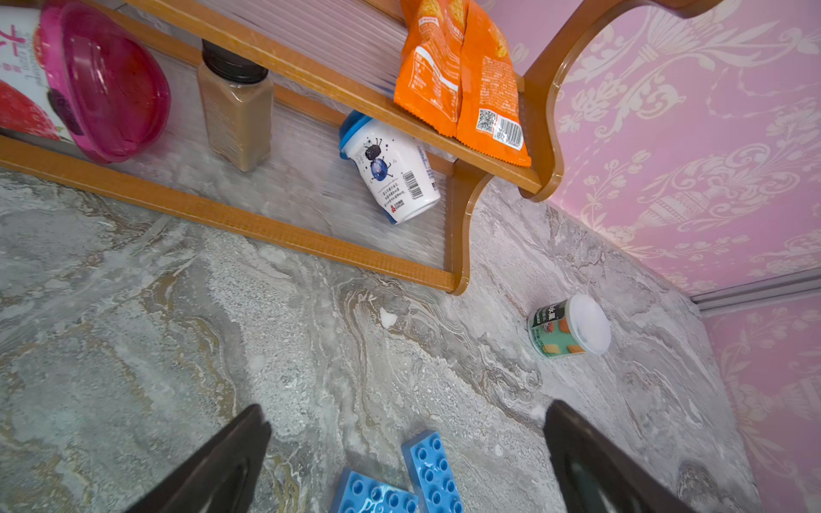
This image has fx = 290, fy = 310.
how far is the blue brick located at (423, 451) away from the gripper tips
About 7.6 inches
Where is the rack located at (537, 100) left-right relative to the gripper fingers, and how far?
Right by 5.0 inches
What's the depth of the rack located at (537, 100) in this frame?
About 11.0 inches
